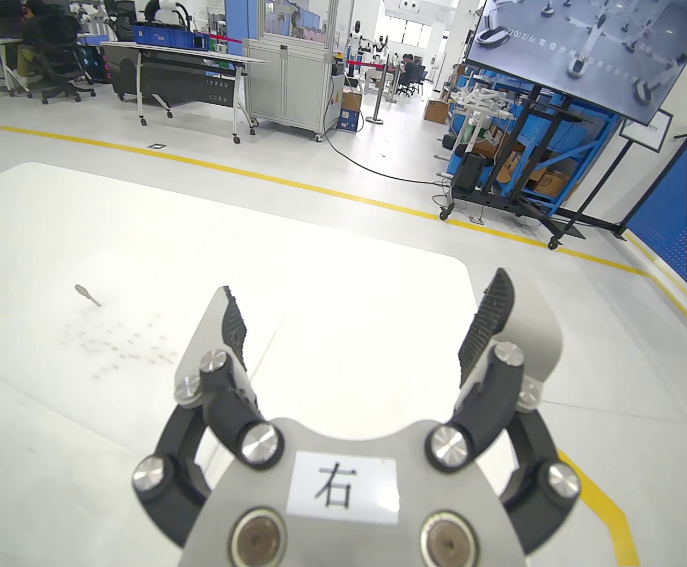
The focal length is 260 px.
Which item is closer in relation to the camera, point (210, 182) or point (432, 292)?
point (432, 292)

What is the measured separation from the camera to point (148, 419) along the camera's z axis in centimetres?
23.1

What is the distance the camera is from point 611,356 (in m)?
1.346

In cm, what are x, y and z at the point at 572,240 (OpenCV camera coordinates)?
(195.8, -21.4, 229.4)

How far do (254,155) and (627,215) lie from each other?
3.873 meters

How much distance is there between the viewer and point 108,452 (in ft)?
0.664

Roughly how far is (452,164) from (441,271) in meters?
2.964

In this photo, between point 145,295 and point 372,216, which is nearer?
point 145,295

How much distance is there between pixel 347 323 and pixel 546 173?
2982 mm

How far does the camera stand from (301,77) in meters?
2.741

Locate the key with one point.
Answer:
(86, 293)

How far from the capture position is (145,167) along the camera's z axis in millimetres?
1977

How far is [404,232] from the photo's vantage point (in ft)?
6.333

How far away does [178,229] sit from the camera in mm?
436

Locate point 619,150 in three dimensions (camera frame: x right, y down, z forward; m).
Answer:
(2.382, -1.028, 2.233)

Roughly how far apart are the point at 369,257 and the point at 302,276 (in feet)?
0.436

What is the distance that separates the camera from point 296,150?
9.079 feet

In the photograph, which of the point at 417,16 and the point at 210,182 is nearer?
the point at 210,182
